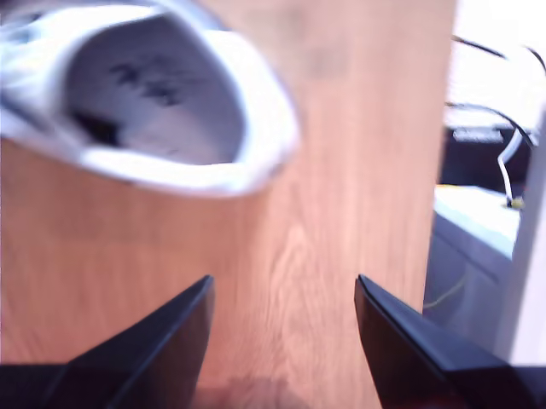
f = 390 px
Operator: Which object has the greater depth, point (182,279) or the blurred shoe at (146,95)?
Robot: point (182,279)
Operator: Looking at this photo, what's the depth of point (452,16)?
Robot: 0.225 meters
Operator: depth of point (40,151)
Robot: 0.239 meters
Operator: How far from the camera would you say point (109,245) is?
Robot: 0.256 meters
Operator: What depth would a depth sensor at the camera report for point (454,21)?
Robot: 0.226 meters
